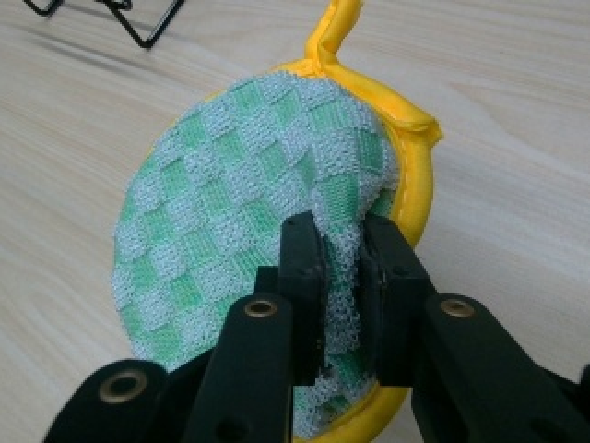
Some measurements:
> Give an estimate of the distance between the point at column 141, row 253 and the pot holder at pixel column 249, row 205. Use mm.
49 millimeters
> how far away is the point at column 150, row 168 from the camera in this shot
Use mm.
150 millimeters
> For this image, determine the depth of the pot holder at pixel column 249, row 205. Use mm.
119 millimeters
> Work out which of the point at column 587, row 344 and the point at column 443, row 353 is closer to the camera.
the point at column 443, row 353
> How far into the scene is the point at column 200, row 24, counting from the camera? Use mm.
257 millimeters
